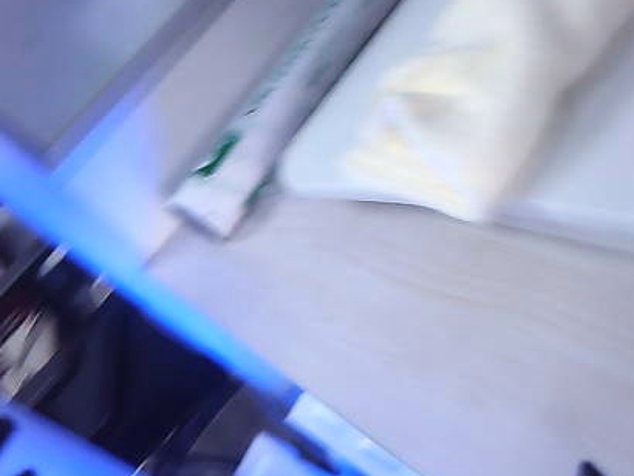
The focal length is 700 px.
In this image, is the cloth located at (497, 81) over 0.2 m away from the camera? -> yes
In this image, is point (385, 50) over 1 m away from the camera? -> no
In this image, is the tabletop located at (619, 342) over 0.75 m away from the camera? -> no
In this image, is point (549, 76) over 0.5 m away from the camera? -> no
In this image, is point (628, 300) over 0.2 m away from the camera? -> yes
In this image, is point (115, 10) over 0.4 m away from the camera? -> yes
